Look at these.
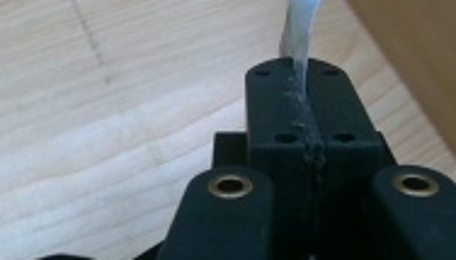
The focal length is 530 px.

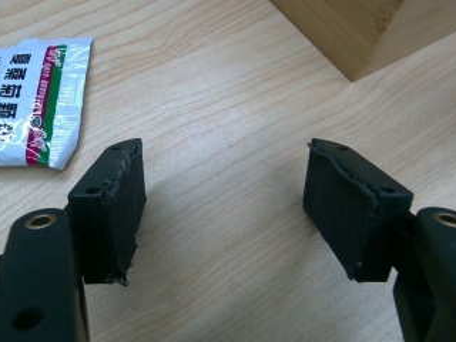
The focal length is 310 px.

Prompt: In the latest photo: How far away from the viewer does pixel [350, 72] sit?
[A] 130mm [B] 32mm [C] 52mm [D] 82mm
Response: A

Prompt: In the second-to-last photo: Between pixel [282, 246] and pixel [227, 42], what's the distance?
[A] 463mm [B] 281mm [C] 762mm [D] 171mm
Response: D

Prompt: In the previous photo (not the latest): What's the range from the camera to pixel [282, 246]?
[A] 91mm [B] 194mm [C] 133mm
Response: A

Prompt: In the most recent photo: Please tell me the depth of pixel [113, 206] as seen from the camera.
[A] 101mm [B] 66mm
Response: B

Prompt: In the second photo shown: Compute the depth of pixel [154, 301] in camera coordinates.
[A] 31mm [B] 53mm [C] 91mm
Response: C

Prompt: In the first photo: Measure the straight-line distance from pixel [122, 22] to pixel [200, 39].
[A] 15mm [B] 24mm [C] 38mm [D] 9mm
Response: C

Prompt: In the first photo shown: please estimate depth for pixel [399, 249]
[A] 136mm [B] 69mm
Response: B

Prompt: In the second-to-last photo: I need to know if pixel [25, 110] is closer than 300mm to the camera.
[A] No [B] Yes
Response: B

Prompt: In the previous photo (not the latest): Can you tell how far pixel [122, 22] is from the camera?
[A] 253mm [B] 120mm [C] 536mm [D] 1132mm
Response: A

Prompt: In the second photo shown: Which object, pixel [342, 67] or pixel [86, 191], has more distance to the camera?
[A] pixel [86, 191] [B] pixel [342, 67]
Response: B

